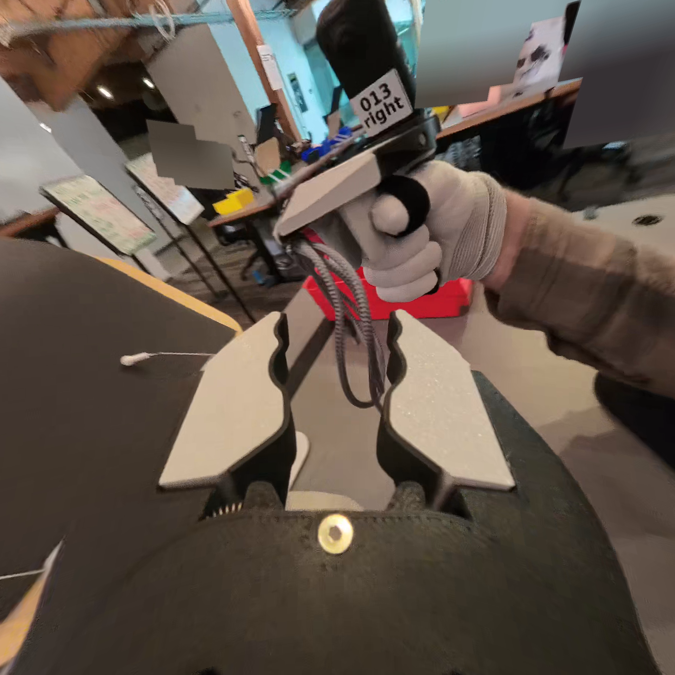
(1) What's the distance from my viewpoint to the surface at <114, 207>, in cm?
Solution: ~121.9 centimetres.
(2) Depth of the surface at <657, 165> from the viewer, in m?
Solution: ~1.851 metres.
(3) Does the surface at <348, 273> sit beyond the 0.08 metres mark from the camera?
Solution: Yes.
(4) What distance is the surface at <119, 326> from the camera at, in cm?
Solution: ~32.3 centimetres.
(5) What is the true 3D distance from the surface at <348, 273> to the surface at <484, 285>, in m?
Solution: ~0.174 metres.
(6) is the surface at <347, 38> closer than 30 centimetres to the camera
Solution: Yes.
